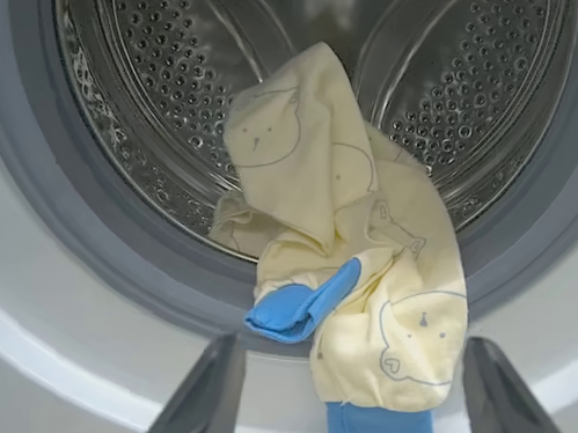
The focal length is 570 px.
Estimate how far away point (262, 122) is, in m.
0.400
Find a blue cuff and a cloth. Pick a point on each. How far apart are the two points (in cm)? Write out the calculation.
Blue cuff: at (365, 427), depth ~ 34.7 cm
Cloth: at (338, 205), depth ~ 40.6 cm
Offset across the image ~ 14.4 cm
Depth offset = 40.6 - 34.7 = 5.9 cm
Distance = sqrt(offset across the image**2 + depth offset**2) = sqrt(14.4**2 + 5.9**2) = 15.6 cm
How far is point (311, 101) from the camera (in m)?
0.387
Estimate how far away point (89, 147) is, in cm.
34.8
